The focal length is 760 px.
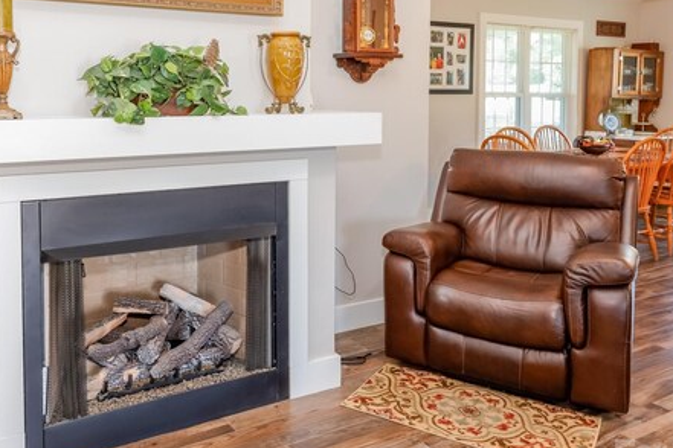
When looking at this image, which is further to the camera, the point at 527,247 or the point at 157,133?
the point at 527,247

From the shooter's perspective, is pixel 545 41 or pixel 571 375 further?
pixel 545 41

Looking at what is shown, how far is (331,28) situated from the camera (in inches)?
145

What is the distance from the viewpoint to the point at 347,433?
2.79 metres

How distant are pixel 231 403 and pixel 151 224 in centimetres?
78

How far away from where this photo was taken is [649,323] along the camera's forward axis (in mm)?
4206

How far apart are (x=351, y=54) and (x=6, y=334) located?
2.05 m

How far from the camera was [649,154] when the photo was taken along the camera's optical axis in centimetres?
582

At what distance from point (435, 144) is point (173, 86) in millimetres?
4395

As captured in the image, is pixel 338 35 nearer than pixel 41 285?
No

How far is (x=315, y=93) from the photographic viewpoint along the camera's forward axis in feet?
12.0

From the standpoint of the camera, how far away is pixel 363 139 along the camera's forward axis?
3.09 metres

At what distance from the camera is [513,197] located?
3586 millimetres

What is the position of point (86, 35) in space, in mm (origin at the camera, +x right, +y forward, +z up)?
(-885, 2607, 667)

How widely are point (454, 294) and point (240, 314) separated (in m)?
0.88

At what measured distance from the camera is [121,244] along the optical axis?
101 inches

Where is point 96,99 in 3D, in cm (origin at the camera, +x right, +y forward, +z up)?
(-85, 263, 44)

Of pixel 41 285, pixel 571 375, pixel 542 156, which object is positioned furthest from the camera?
pixel 542 156

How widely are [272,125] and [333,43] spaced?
1.07 m

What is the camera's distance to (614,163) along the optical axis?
3436 millimetres

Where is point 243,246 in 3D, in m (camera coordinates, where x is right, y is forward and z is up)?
(-0.37, 2.99, -0.09)

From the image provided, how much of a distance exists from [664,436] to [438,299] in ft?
3.11

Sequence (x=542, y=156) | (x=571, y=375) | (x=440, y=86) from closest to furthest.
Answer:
(x=571, y=375), (x=542, y=156), (x=440, y=86)
